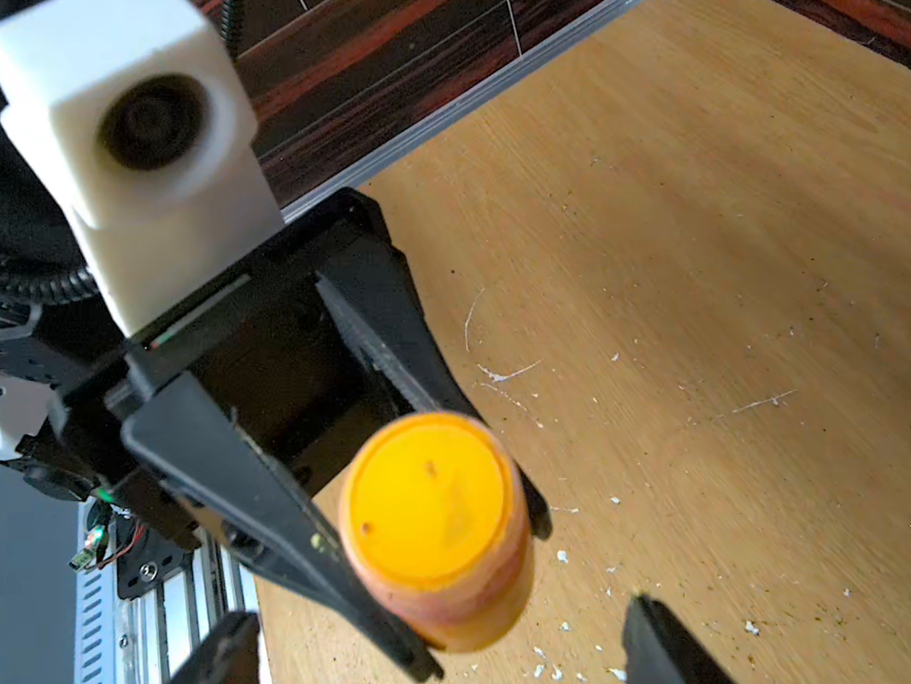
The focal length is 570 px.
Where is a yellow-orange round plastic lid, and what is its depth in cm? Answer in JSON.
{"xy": [431, 472], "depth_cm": 10.7}
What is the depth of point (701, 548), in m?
0.373
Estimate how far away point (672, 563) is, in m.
0.374
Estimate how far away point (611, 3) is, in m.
0.734
